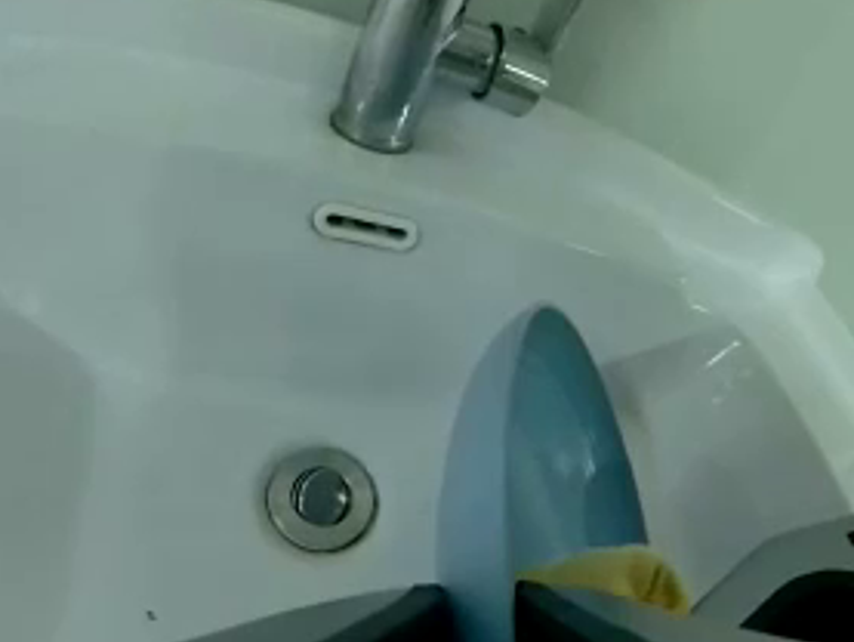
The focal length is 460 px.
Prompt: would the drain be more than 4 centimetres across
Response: yep

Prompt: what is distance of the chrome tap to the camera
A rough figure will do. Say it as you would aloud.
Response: twenty centimetres

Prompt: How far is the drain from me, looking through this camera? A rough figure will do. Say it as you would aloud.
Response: twenty-five centimetres

